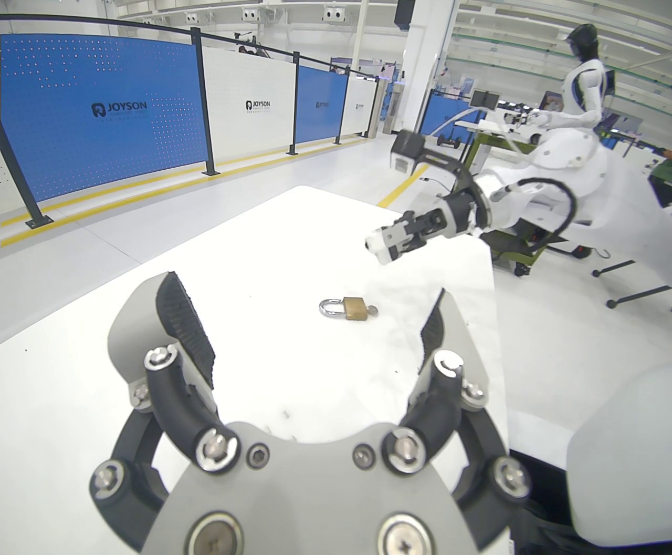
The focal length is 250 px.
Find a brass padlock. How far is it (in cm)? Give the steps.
Location: (355, 309)
Edges: (319, 306), (377, 309)
Span in pixels = √((377 - 319)² + (309 - 306)²) = 58 px
Physical span ≈ 9.6 cm
Distance from the camera = focal length · physical span / span in pixels = 250 · 9.6 / 58 = 41.4 cm
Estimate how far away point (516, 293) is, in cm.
159.2
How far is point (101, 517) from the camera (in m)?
0.18
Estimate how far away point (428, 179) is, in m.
3.30
